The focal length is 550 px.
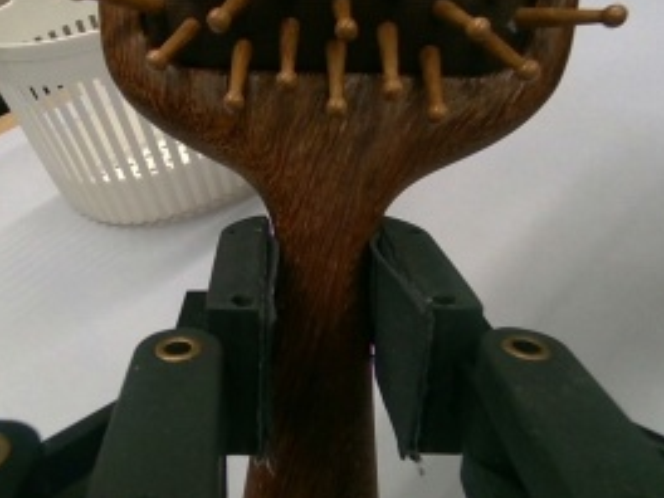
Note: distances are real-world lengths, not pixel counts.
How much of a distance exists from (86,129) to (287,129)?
0.595 feet

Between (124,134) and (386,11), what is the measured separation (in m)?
0.184

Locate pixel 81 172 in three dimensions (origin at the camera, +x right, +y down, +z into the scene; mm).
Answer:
(-120, -37, 248)

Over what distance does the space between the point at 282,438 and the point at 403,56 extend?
0.062 metres

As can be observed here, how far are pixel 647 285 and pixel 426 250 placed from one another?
0.153 metres

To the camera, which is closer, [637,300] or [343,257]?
[343,257]

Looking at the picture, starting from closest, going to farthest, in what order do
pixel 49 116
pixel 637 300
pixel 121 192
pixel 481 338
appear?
1. pixel 481 338
2. pixel 637 300
3. pixel 49 116
4. pixel 121 192

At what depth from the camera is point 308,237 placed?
8.7 cm

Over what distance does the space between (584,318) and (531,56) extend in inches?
5.38

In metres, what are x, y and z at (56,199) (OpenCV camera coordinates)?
(-0.161, -0.029, 0.301)

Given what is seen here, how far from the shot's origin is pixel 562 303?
0.673 feet

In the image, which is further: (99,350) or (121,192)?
(121,192)

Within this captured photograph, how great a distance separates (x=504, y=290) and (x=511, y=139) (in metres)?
0.106

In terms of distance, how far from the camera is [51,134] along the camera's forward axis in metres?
0.235

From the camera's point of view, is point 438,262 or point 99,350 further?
point 99,350

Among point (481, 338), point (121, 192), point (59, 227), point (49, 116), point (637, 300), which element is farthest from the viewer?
point (59, 227)

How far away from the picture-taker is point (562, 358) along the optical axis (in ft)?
0.229

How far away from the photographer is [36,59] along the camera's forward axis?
206 millimetres

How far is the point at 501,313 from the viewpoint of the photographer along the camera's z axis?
0.205 metres

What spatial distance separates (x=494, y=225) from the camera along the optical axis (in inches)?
9.46

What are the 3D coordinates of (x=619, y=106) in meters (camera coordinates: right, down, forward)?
(0.146, -0.073, 0.296)

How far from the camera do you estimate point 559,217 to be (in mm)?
239

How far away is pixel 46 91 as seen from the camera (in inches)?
8.58
